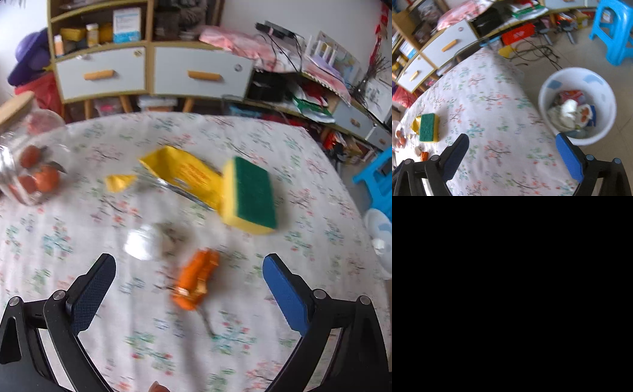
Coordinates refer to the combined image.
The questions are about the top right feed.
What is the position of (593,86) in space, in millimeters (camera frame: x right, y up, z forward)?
(223, 41, 216)

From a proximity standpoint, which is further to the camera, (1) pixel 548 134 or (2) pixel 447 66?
(2) pixel 447 66

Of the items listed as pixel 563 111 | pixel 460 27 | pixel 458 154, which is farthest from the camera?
pixel 460 27

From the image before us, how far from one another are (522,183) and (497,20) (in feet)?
2.83

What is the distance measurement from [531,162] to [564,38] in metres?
0.91

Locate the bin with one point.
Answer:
(577, 105)

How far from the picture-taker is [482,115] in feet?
0.76

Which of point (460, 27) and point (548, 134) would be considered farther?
point (460, 27)

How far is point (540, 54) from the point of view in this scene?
651 millimetres

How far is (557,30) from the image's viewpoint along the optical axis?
2.161 feet

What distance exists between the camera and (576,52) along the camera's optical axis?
586 mm

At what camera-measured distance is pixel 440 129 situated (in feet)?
0.82

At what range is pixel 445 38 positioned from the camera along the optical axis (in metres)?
0.50

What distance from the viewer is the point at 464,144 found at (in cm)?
8.6

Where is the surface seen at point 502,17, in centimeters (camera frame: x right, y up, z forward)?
(-7.2, 62.8, 58.1)

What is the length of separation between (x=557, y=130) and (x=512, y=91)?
5.31 inches

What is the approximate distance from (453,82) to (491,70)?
15.3 centimetres

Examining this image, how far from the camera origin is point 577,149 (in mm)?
70
